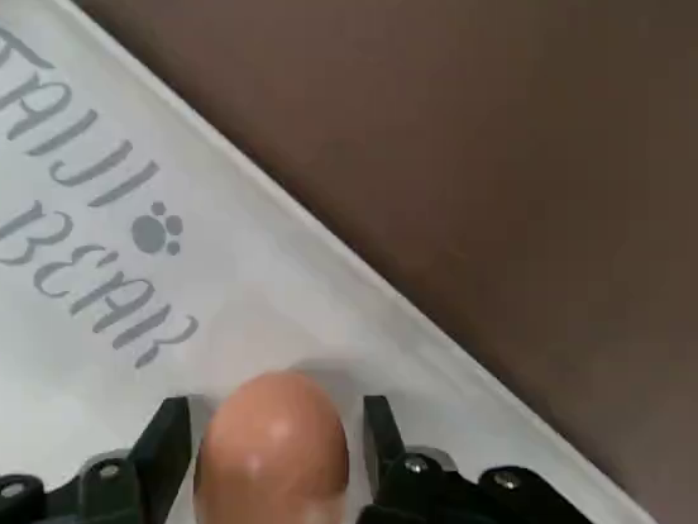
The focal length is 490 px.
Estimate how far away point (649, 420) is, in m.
0.176
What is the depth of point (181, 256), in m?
0.152
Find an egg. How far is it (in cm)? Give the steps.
Pixel: (272, 448)
Edges: (199, 457), (348, 457)
Span in the image = 348 − 199 = 149 px
Real span ≈ 4.1 cm
Distance from the camera = focal length × real span ÷ span in the image = 490 × 4.1 ÷ 149 = 13.5 cm
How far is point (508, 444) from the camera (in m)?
0.168
